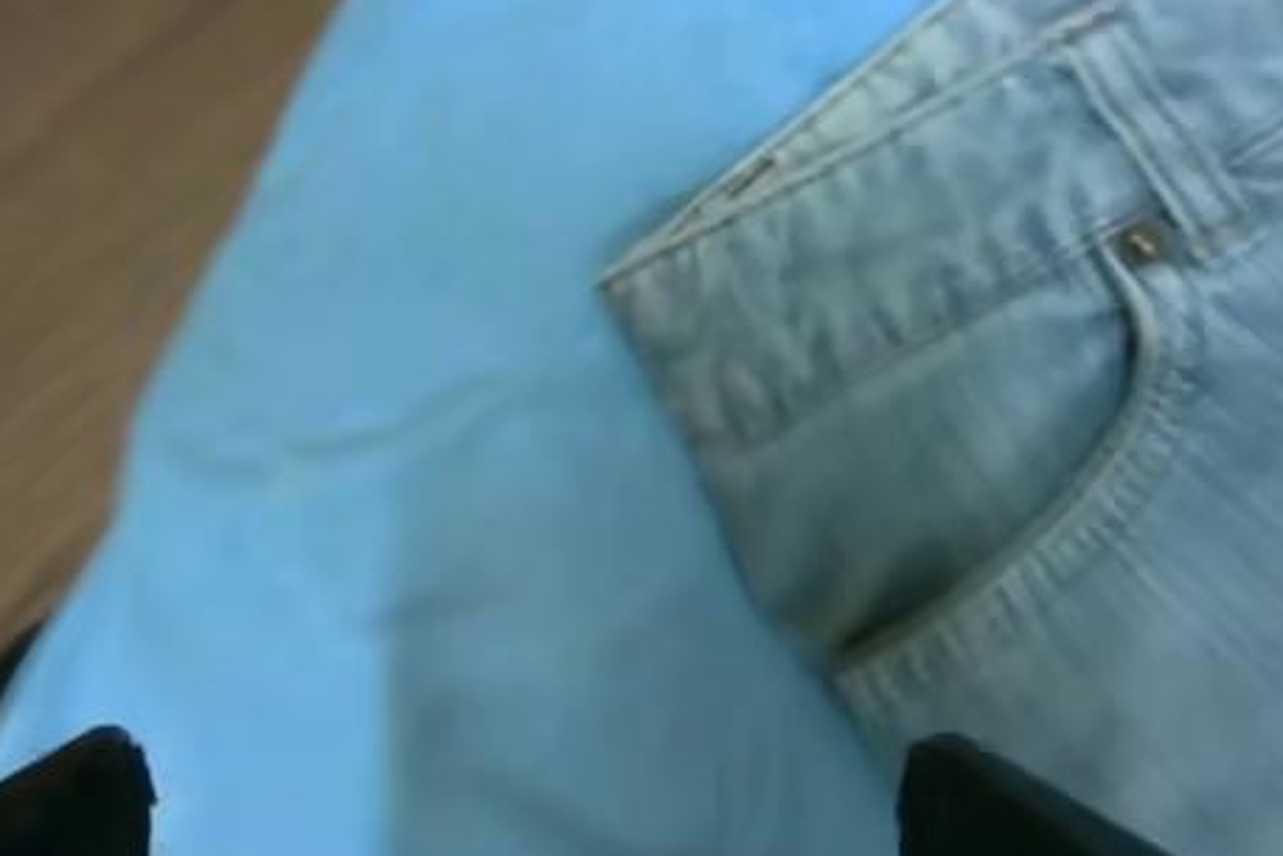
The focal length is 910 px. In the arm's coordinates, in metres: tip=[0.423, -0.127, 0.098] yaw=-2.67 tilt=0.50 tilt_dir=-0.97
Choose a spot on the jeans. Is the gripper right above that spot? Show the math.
Jeans: at (1026, 321)
Going straight down, the gripper lands at: (557, 643)
Offset right in the picture: about 0.100 m
Offset up in the picture: about 0.068 m
Picture right, in the arm's axes = (cos(yaw), sin(yaw)) = (cos(-2.67), sin(-2.67)) = (-0.891, -0.454)
Picture up, in the arm's axes = (-sin(yaw), cos(yaw)) = (0.454, -0.891)
Move = offset right * picture right + offset up * picture up = 0.100 * (-0.891, -0.454) + 0.068 * (0.454, -0.891) = (-0.058, -0.106) m
New position = tip + move = (0.423, -0.127) + (-0.058, -0.106) = (0.365, -0.233) m
Length of the move = sqrt((-0.058)^2 + (-0.106)^2) = 0.121 m
Lined up (within 0.02 m)? 0.121 >= 0.02, so no
